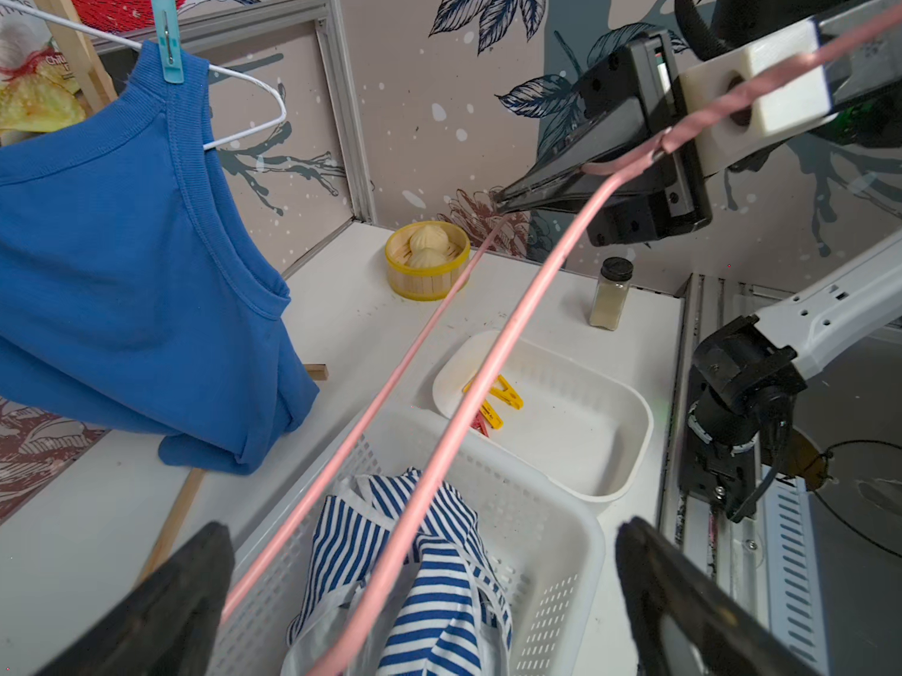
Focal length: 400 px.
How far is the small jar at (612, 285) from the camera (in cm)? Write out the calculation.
Real size ~ 10.9 cm
Edges: (602, 328), (620, 257)
Apparent size = sqrt((620 - 602)**2 + (328 - 257)**2) = 73 px
Depth = focal length * real size / apparent size = 400 * 10.9 / 73 = 59.7 cm
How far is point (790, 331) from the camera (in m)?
0.388
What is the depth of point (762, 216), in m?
0.620
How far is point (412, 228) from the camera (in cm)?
81.1
